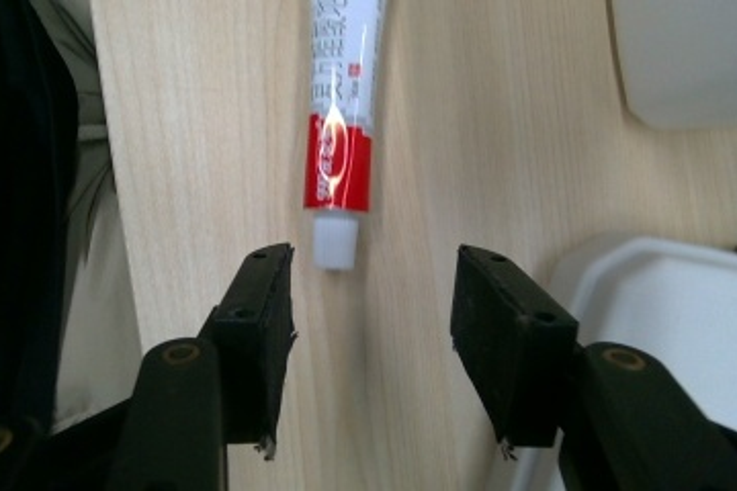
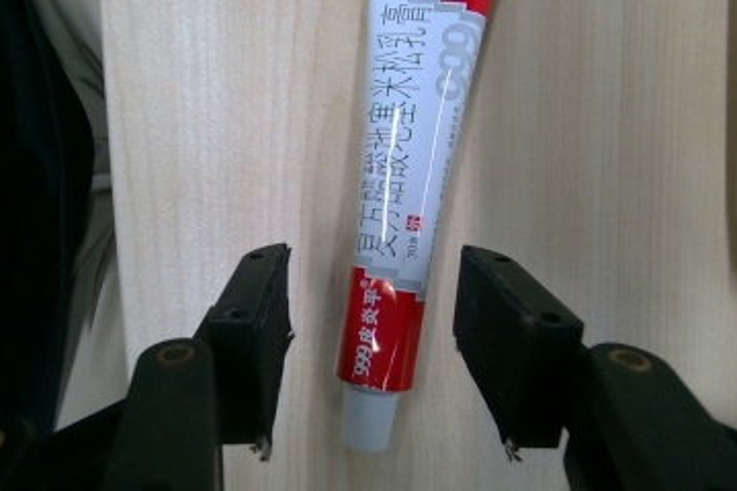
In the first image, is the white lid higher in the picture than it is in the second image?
yes
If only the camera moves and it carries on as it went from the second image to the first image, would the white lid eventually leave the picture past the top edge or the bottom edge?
the top edge
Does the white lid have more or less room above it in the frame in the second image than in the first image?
more
